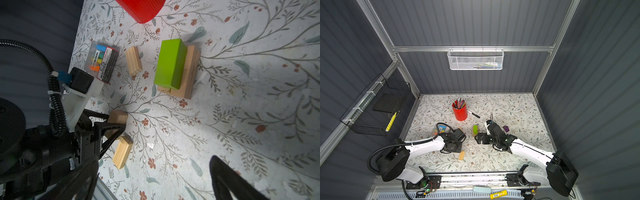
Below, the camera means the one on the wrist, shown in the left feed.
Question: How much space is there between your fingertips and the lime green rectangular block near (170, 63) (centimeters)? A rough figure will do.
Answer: Around 11 centimeters.

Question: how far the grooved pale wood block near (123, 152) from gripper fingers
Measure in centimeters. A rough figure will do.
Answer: Around 17 centimeters.

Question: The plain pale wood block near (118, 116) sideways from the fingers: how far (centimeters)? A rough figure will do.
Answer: Left: 7 centimeters.

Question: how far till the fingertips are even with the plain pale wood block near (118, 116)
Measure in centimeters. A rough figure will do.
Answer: Around 14 centimeters.

